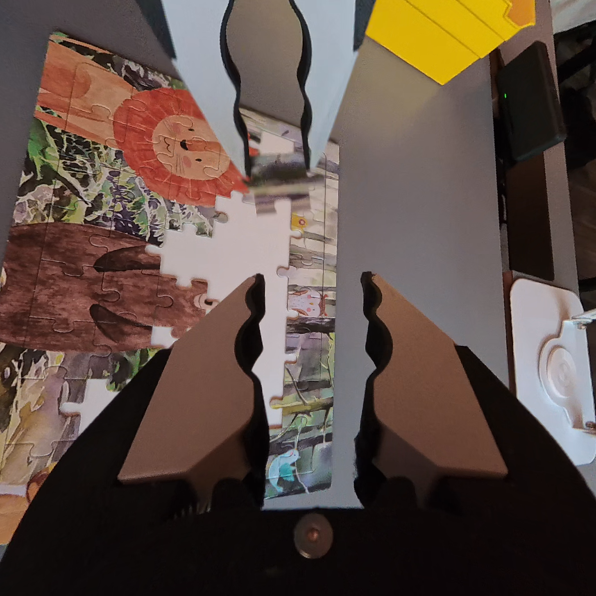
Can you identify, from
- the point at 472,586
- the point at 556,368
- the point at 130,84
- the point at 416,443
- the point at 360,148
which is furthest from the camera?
the point at 556,368

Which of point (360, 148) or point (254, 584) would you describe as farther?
point (360, 148)

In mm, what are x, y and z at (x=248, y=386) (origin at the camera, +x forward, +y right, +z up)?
(81, -12, -22)

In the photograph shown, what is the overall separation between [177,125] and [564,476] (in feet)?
0.938

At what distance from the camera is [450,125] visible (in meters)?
0.390

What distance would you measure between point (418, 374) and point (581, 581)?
44 mm

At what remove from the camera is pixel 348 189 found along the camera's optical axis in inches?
12.18

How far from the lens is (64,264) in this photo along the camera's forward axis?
0.684ft

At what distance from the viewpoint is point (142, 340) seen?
0.218 metres

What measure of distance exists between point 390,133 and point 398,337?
0.317m

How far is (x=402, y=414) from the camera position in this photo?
7.2 cm

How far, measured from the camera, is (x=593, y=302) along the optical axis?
185.2 cm

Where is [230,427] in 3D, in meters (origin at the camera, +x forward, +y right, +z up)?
(0.072, -0.014, -0.028)

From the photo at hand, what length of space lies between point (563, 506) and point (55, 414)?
0.232 m

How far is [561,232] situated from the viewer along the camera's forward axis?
0.462 metres

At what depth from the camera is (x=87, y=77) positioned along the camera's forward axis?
0.231m

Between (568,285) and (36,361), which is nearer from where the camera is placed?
(36,361)

